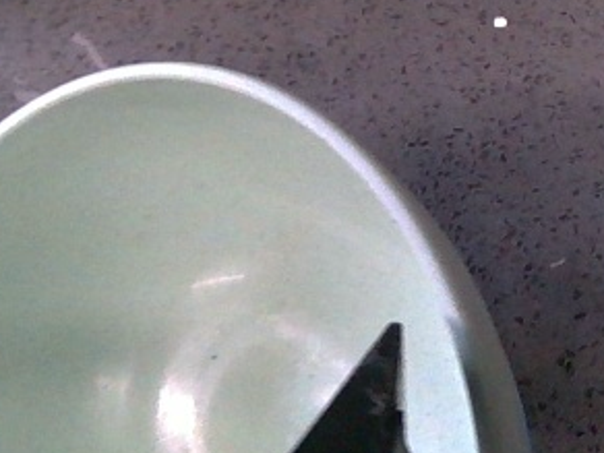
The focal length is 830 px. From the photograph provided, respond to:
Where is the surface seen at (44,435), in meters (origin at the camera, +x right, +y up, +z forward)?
(-0.052, -0.042, 0.182)

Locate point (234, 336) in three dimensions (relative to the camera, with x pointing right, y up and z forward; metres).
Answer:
(-0.015, -0.025, 0.198)

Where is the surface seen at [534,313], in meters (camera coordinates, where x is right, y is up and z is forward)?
(0.056, -0.021, 0.196)

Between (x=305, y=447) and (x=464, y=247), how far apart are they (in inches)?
5.37

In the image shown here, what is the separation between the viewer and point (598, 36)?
8.69 inches

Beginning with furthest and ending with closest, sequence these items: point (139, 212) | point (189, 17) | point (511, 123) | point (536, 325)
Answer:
point (189, 17)
point (511, 123)
point (536, 325)
point (139, 212)

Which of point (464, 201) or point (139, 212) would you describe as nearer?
point (139, 212)

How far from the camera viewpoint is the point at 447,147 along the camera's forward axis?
22.1 centimetres

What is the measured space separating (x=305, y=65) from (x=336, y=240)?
0.089 metres

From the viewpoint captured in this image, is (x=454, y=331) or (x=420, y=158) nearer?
(x=454, y=331)

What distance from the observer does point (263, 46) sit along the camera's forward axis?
254mm

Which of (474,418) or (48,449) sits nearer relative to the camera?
(474,418)

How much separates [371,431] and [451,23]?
0.180m

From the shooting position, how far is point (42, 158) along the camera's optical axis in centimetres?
15.4

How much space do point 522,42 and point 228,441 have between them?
0.132 metres

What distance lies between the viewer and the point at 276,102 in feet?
0.410

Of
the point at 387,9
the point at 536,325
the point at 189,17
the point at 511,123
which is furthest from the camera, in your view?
the point at 189,17

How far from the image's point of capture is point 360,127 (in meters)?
0.232

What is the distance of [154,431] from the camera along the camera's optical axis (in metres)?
0.196

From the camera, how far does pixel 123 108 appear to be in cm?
14.5

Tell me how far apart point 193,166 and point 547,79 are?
10.8 cm

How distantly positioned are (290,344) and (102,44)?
0.432 feet

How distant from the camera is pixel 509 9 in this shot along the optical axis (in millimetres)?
233
